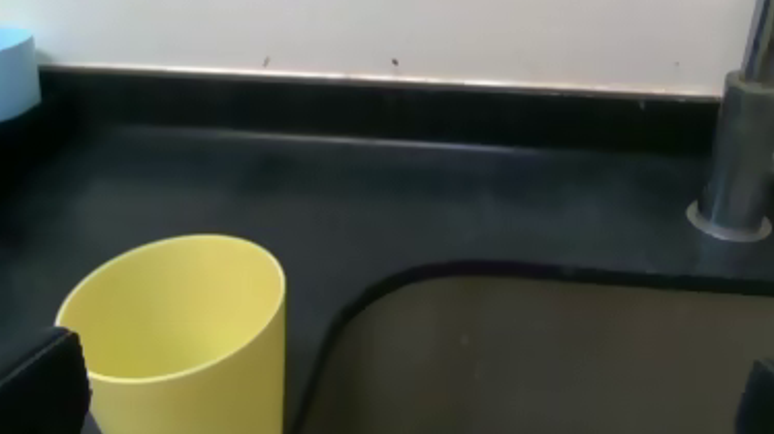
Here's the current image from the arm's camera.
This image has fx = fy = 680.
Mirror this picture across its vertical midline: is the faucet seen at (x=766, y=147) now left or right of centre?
left
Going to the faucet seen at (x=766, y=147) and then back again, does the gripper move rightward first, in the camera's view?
yes
